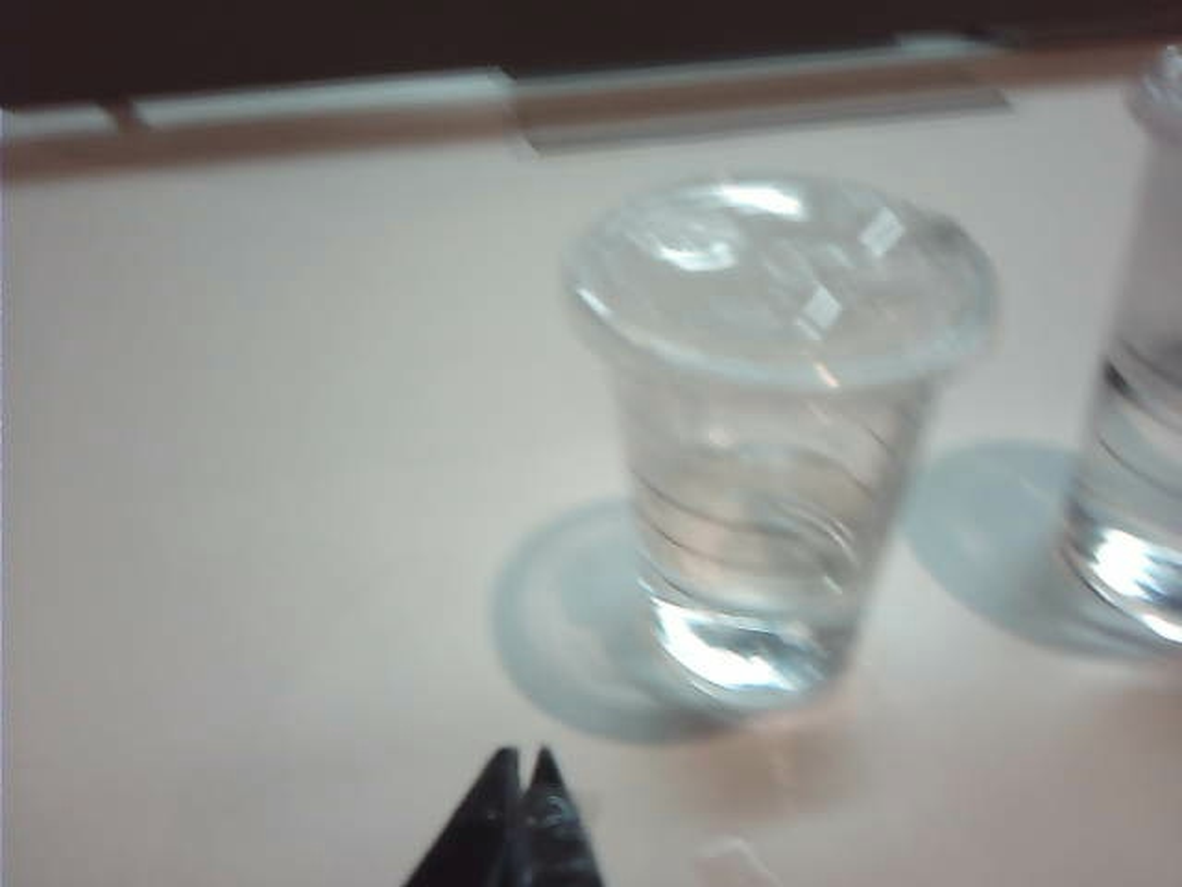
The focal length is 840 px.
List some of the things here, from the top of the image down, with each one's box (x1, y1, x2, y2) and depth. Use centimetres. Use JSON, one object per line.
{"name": "clear glass cup", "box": [1064, 48, 1182, 643], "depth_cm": 25.2}
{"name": "clear glass cup", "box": [565, 177, 994, 708], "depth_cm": 17.3}

